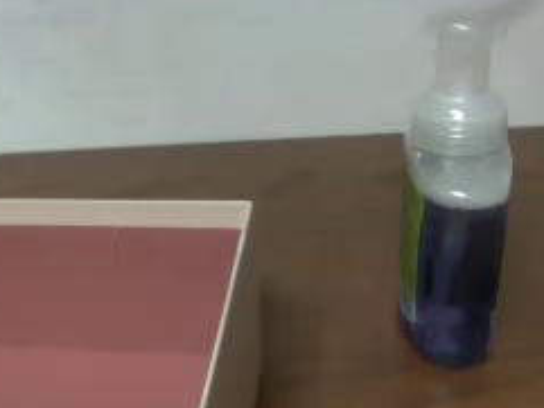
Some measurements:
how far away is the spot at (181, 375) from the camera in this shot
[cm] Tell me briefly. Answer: Its depth is about 36.1 centimetres.
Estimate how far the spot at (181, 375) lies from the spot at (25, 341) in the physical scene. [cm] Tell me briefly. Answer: Straight line: 9.1 centimetres.
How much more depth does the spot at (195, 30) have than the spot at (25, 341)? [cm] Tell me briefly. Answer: Just about 19.0 centimetres.
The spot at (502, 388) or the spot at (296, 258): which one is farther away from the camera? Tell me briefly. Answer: It's the spot at (296, 258).
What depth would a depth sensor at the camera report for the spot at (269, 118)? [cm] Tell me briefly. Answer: The spot at (269, 118) sits about 61.1 centimetres away.
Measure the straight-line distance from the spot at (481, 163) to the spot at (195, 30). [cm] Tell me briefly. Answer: Close to 31.6 centimetres.
